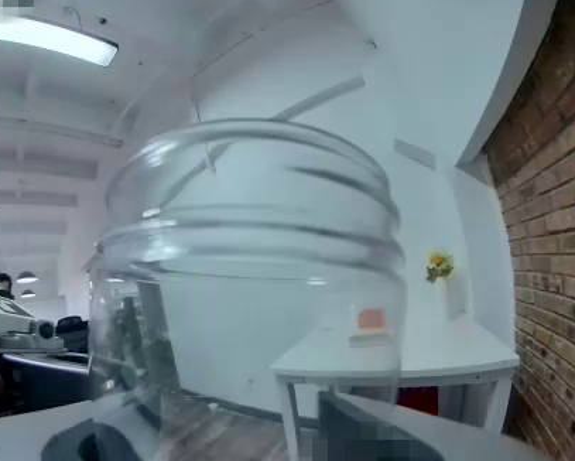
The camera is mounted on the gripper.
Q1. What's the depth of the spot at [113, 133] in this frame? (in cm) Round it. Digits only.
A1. 226

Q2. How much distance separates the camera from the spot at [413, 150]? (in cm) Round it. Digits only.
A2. 103

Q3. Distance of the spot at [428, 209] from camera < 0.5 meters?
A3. No

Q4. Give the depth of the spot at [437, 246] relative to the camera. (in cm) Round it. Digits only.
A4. 102

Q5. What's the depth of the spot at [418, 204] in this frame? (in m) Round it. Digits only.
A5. 1.09

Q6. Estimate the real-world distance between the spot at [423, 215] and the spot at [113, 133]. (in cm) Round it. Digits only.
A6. 340

